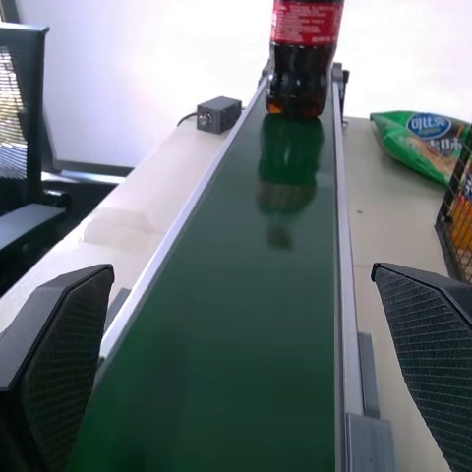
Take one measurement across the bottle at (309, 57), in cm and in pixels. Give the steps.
Physical span ≈ 5.3 cm
Endpoints: (272, 55), (332, 59)
Span in pixels = sqrt((332 - 272)^2 + (59 - 55)^2) = 60 px
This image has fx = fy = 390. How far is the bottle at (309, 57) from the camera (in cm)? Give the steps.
Distance = focal length * physical span / span in pixels = 390 * 5.3 / 60 = 34.5 cm
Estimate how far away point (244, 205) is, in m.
0.227
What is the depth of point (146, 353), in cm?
13.7
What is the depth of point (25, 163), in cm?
70.3
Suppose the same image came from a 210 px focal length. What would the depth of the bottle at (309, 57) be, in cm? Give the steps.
Distance = focal length * physical span / span in pixels = 210 * 5.3 / 60 = 18.6 cm
